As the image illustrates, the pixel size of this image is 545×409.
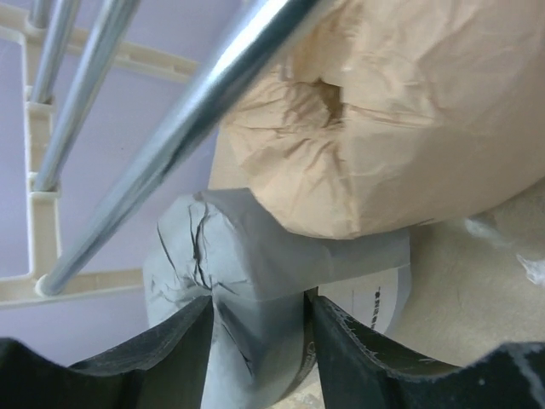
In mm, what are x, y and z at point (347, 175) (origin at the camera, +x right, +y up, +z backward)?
(19, 7, -92)

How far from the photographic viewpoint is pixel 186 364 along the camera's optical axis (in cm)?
9.3

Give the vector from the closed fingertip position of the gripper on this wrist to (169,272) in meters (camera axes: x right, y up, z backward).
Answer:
(-0.040, 0.008, -0.015)

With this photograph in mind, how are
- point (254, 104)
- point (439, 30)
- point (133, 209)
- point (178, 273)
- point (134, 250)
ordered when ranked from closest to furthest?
point (439, 30) < point (133, 209) < point (254, 104) < point (178, 273) < point (134, 250)

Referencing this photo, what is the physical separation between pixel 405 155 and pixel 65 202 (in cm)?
37.2

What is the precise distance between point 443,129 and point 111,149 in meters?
0.362

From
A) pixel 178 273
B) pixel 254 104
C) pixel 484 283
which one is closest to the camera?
pixel 254 104

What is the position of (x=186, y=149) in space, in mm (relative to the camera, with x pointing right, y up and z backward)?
(-18, 12, -80)

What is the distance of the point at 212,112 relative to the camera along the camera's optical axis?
2.74 inches

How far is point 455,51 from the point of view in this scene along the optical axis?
0.074m

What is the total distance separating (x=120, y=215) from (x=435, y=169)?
0.284ft

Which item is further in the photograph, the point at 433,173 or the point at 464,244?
the point at 464,244

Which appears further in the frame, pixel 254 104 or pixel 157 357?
pixel 254 104

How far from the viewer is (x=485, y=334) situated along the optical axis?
0.204 metres

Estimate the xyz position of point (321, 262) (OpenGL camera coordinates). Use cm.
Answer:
(2.0, -2.3, -14.9)

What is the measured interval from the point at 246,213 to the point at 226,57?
0.086 meters

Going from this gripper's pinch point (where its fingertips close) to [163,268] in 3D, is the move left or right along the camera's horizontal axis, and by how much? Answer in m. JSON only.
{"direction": "left", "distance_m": 0.043}

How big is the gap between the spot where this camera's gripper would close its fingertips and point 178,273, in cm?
3.8

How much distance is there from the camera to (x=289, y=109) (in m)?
0.123

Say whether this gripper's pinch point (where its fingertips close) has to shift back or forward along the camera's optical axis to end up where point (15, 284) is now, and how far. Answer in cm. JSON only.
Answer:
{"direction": "forward", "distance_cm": 3.6}

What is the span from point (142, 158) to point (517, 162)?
109mm

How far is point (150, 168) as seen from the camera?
0.086m

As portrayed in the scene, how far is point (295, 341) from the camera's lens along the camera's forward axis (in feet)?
0.464

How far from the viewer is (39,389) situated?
38 mm

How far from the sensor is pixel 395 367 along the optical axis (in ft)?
0.228

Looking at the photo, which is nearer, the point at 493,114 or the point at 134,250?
the point at 493,114

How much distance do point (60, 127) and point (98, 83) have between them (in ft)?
0.107
